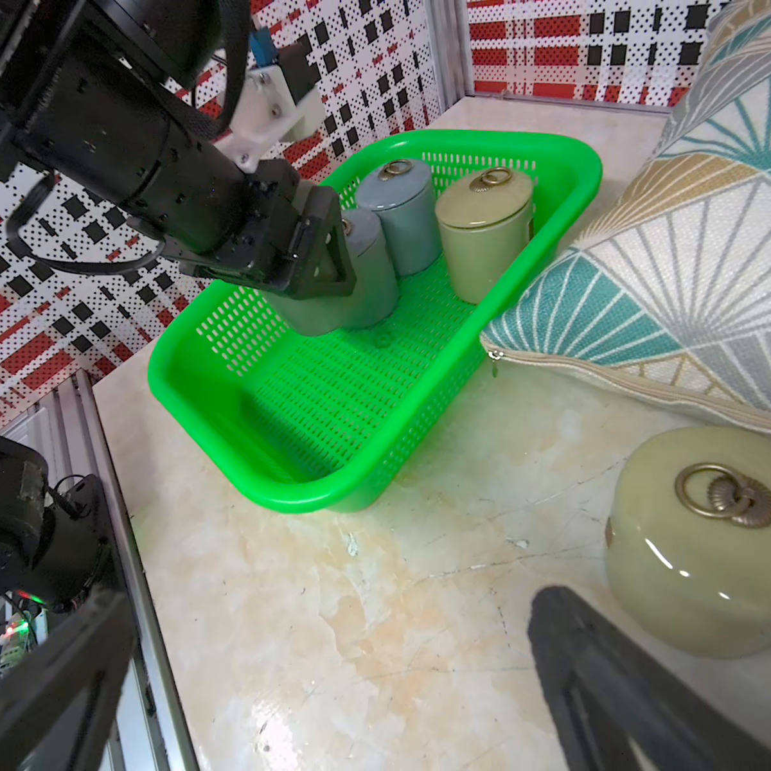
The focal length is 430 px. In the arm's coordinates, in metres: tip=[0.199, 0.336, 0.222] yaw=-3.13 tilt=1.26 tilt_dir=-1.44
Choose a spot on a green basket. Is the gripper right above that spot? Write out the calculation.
Green basket: at (339, 413)
Going straight down, the gripper lands at: (457, 750)
Offset right in the image ≈ -0.058 m
Offset up in the image ≈ 0.230 m
Image right, in the arm's axes = (cos(yaw), sin(yaw)) = (cos(-3.13), sin(-3.13)) = (-1.000, -0.012)
Image up, in the arm's axes = (-sin(yaw), cos(yaw)) = (0.012, -1.000)
Move = offset right * image right + offset up * image up = -0.058 * (-1.000, -0.012) + 0.230 * (0.012, -1.000) = (0.061, -0.229) m
Target = tip + move = (0.199, 0.336) + (0.061, -0.229) = (0.260, 0.107) m
Distance to move = sqrt(0.061^2 + (-0.229)^2) = 0.237 m
Lined up (within 0.02 m)? 0.237 >= 0.02, so no
